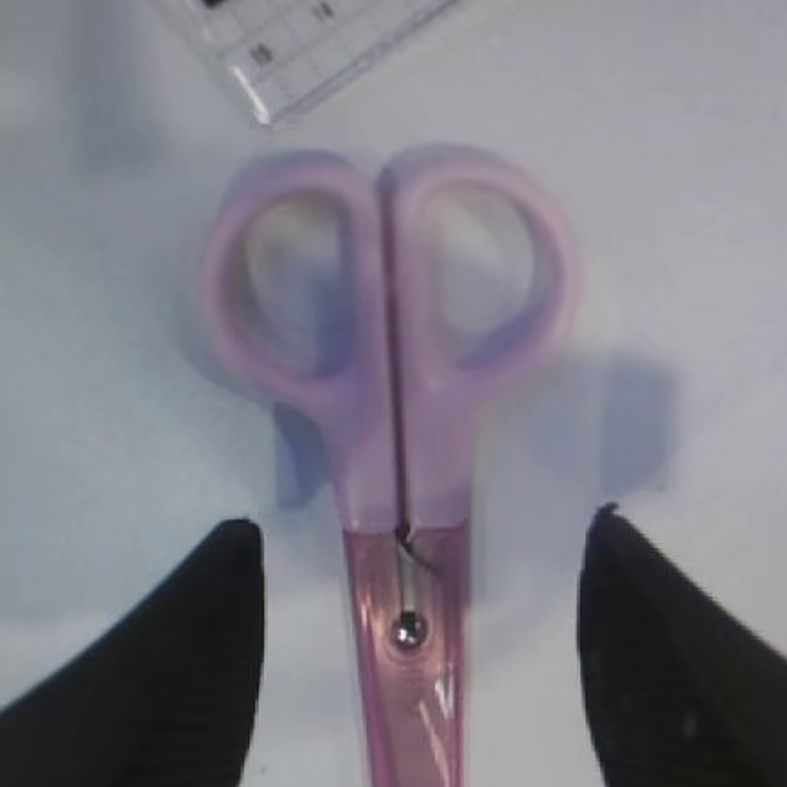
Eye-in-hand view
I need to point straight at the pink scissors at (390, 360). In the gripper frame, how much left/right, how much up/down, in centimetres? It's 0.5 centimetres left and 2.5 centimetres up.
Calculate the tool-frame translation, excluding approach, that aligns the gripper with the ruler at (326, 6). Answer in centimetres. The gripper should go 1.3 centimetres left and 7.3 centimetres up.
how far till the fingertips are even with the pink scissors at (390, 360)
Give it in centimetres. That'd be 1.7 centimetres.
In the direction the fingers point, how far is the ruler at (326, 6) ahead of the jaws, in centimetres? Estimated 2.2 centimetres.
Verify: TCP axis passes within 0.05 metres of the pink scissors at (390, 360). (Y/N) Y
